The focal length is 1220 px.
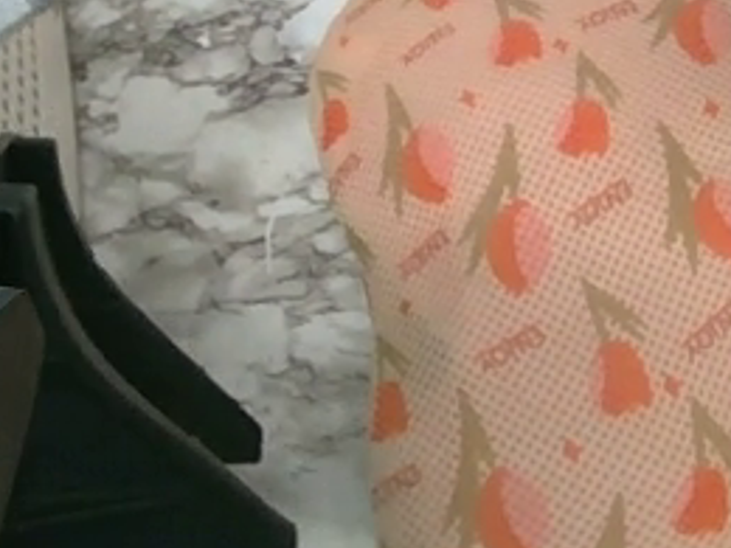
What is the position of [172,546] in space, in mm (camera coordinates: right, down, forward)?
(-47, 66, 310)

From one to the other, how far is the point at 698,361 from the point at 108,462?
6.78 inches

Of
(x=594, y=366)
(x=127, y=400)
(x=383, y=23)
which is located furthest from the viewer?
(x=383, y=23)

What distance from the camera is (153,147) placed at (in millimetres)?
553

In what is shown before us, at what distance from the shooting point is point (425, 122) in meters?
0.415

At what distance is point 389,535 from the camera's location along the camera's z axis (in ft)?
1.239

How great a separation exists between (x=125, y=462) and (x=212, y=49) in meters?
0.302

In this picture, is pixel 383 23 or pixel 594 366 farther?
pixel 383 23

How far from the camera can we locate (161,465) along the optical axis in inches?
11.90

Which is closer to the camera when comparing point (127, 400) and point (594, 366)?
point (127, 400)

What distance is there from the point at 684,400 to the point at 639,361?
1.8 cm

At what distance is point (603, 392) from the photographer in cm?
36.7

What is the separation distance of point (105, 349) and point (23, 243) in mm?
100

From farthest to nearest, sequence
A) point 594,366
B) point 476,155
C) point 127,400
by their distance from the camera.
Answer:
1. point 476,155
2. point 594,366
3. point 127,400

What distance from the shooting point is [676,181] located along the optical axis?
37.7cm

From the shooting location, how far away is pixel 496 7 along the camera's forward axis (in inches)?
16.84

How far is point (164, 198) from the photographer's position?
53.7cm

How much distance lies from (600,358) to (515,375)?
0.086 feet

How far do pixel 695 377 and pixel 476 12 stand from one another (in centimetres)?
15.5

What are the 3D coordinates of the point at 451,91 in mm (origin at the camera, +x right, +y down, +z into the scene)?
(30, -63, 413)

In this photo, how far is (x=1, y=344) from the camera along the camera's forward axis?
5.55 inches

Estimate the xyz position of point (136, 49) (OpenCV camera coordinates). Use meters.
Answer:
(-0.109, -0.108, 0.584)

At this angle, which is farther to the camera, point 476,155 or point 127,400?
point 476,155
